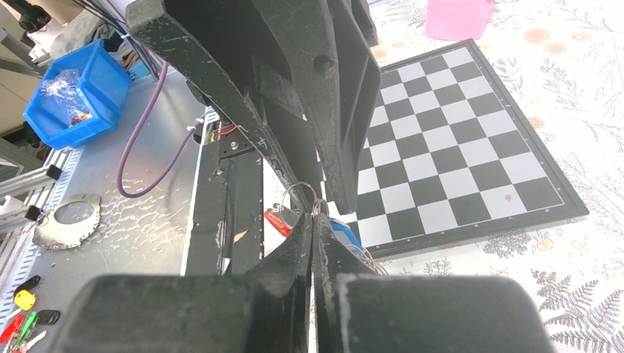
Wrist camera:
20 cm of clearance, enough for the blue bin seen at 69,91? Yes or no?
No.
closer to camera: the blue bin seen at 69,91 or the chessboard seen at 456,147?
The chessboard.
